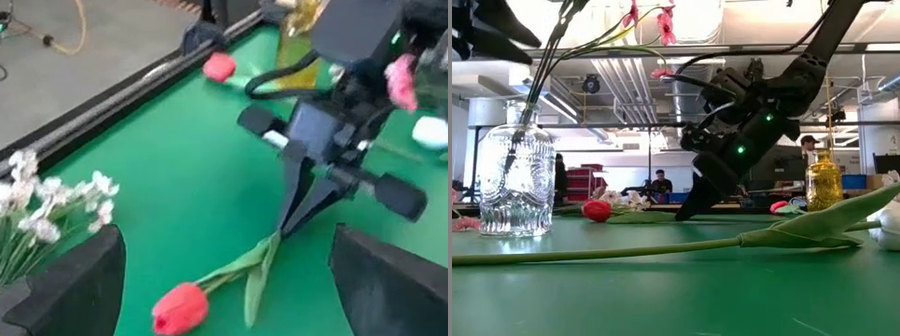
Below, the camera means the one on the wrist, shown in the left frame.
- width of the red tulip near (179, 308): 3.3 centimetres
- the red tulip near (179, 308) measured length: 5.1 centimetres
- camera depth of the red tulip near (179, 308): 32.9 centimetres
